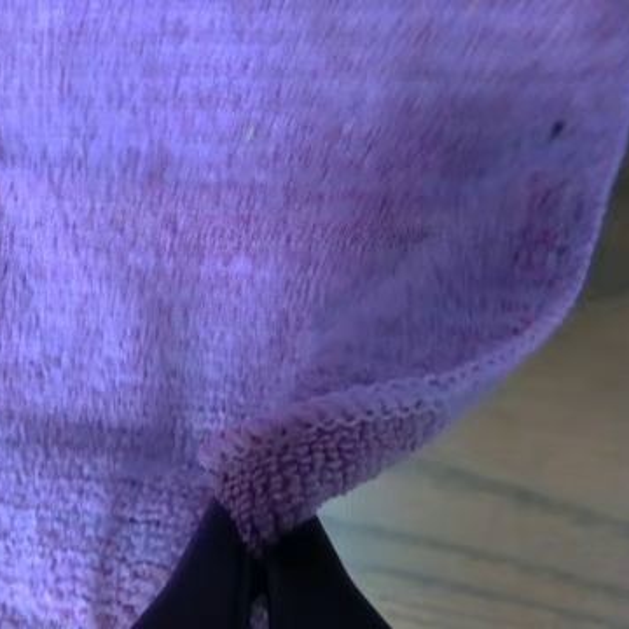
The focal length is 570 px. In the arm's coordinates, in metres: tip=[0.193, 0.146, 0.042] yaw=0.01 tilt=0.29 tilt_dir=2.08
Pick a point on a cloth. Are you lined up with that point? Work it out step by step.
Cloth: at (137, 250)
Spot straight below the gripper: (280, 410)
Offset right in the picture ≈ -0.037 m
Offset up in the picture ≈ 0.040 m
Picture right, in the arm's axes = (cos(yaw), sin(yaw)) = (cos(0.01), sin(0.01)) = (1.000, 0.010)
Picture up, in the arm's axes = (-sin(yaw), cos(yaw)) = (-0.010, 1.000)
Move = offset right · picture right + offset up · picture up = -0.037 · (1.000, 0.010) + 0.040 · (-0.010, 1.000) = (-0.037, 0.040) m
New position = tip + move = (0.193, 0.146) + (-0.037, 0.040) = (0.156, 0.186) m
Distance to move = √((-0.037)² + 0.040²) = 0.054 m
Lined up (within 0.02 m)? 0.054 ≥ 0.02, so no
